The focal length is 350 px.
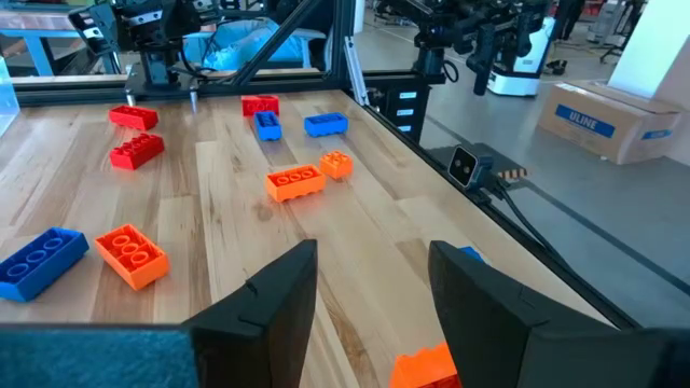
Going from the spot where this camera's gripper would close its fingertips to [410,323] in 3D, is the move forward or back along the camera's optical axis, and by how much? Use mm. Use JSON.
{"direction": "forward", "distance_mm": 177}

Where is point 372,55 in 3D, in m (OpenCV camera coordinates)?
(0.240, -1.355, 3.328)

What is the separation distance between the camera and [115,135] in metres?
0.529

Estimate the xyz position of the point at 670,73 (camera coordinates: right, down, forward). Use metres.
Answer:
(2.246, -0.860, 2.407)

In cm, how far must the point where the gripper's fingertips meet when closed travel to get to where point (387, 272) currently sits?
23.1

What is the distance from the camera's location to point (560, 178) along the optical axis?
7.333 feet

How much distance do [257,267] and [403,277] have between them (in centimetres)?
13.7

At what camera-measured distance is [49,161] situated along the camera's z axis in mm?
453

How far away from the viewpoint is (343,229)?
1.250ft

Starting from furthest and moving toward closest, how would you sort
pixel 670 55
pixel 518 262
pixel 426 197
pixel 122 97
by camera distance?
pixel 670 55, pixel 122 97, pixel 426 197, pixel 518 262

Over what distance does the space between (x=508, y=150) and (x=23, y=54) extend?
9.475 feet

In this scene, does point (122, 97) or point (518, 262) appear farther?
point (122, 97)

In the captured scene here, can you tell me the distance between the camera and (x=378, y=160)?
0.520 m

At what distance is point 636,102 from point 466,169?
2.889 metres

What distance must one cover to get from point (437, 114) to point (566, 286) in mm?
2816

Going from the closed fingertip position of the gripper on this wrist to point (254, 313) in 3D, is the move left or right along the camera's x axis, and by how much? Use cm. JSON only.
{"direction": "left", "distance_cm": 2.6}

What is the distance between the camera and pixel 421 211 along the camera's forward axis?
0.419 m

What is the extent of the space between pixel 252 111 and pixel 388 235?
0.378 meters

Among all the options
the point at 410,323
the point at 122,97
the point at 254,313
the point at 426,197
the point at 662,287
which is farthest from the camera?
the point at 662,287

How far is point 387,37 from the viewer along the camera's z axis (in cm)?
417.7

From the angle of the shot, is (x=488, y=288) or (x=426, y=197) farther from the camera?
(x=426, y=197)

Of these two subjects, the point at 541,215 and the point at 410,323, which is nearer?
the point at 410,323

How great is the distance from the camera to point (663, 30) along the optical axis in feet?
7.794

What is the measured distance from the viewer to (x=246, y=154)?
1.665 ft

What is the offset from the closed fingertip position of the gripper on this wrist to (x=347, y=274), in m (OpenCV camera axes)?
(-0.010, 0.053, 0.217)

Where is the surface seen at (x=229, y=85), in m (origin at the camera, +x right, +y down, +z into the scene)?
(-0.239, -0.226, 0.703)

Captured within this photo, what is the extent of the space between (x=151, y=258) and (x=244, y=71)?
516 millimetres
